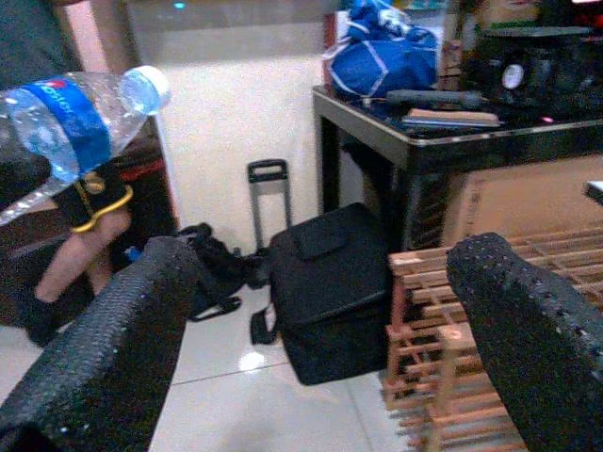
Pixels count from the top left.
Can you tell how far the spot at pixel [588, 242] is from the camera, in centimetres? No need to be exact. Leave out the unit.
73
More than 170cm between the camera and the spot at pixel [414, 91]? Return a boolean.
false
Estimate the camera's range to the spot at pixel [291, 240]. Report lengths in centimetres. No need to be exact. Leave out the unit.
115
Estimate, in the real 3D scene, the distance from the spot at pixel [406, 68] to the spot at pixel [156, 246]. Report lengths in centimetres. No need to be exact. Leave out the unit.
95
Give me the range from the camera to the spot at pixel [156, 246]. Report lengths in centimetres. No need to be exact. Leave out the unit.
9
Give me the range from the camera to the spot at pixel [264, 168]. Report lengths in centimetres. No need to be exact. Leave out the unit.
130
